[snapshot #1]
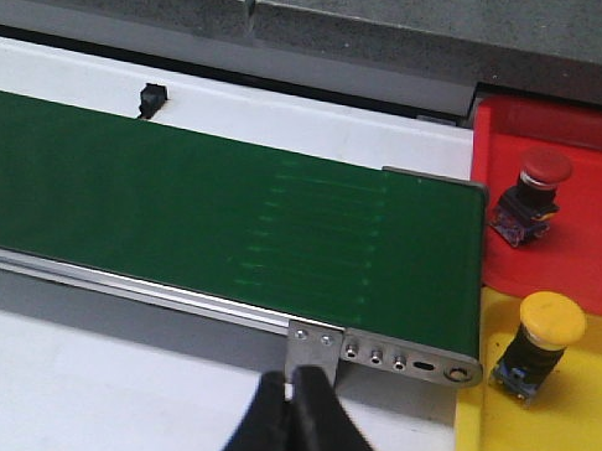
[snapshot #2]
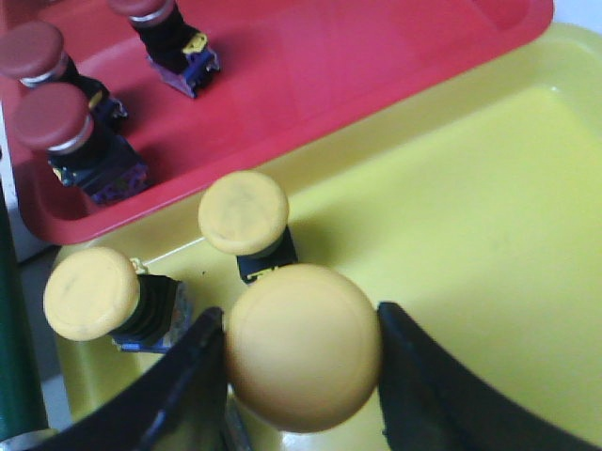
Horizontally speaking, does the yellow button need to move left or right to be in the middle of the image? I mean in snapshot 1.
left
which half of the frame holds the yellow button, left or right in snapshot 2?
left
